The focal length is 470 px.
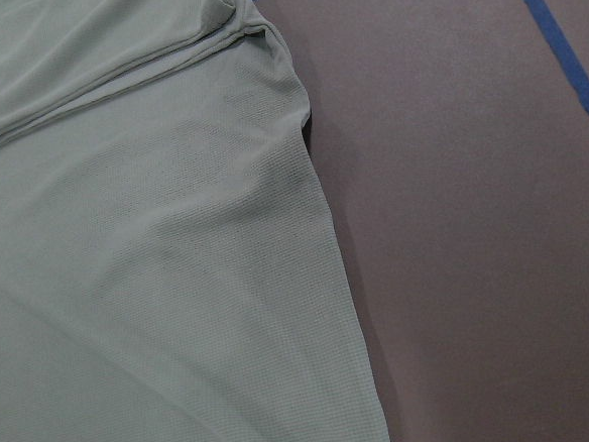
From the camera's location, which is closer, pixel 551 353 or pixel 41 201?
pixel 551 353

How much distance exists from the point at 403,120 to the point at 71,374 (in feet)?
0.94

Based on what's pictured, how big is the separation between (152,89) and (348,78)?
162mm

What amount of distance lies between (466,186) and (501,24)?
0.11m

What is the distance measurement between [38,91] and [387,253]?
34.7cm

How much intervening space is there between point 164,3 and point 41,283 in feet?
0.83

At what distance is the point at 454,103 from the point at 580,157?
0.251ft

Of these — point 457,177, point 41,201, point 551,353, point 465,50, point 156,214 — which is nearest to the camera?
point 551,353

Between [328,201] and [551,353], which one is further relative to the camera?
[328,201]

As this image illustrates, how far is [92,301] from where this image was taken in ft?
1.10

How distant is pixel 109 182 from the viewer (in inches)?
14.29

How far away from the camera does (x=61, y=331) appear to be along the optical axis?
338 mm

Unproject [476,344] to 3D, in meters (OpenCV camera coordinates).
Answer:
(0.096, 0.065, 0.245)

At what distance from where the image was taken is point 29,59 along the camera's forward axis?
0.44m

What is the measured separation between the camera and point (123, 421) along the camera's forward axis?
0.30 meters

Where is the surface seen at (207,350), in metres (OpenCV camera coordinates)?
(-0.055, 0.082, 0.295)

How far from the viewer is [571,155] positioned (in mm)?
256

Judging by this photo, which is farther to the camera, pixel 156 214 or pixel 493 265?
pixel 156 214

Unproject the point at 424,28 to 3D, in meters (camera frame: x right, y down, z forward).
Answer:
(0.086, -0.128, 0.310)

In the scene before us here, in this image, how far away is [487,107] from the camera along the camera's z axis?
28.0 cm

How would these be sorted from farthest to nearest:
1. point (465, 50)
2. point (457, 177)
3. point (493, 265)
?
1. point (465, 50)
2. point (457, 177)
3. point (493, 265)

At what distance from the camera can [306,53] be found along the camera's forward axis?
1.110ft

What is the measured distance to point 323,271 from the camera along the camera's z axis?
285 mm
